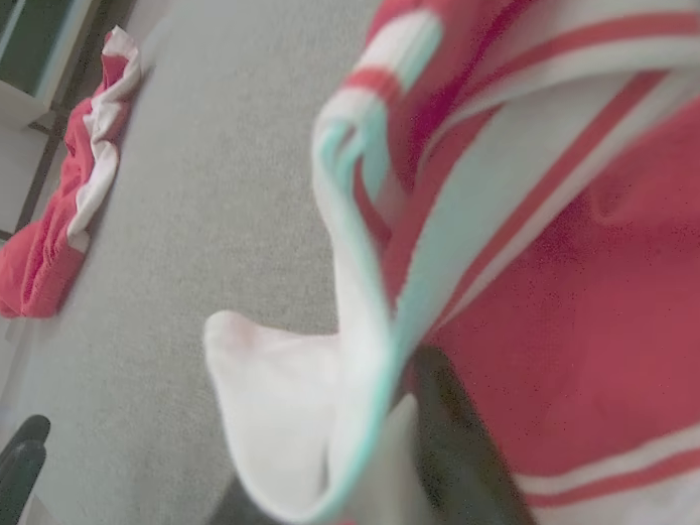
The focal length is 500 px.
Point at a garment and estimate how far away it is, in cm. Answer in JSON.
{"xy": [36, 261], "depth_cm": 42.3}
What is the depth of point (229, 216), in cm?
26.1
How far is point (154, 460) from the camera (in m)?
0.268
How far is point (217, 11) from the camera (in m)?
0.365
